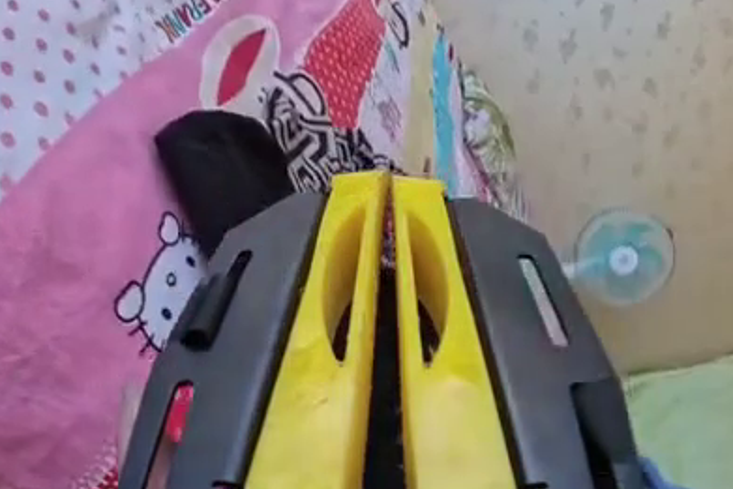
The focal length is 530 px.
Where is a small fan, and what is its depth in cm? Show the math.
Location: (623, 257)
Endpoints: (605, 303), (641, 214)
Span in the image = √((641 − 605)² + (303 − 214)²) = 96 px
True span ≈ 33.7 cm
Distance from the camera = focal length × true span / span in the image = 530 × 33.7 / 96 = 186.1 cm
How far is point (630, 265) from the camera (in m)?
1.739
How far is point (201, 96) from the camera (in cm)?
38.5
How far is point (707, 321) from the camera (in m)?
2.232
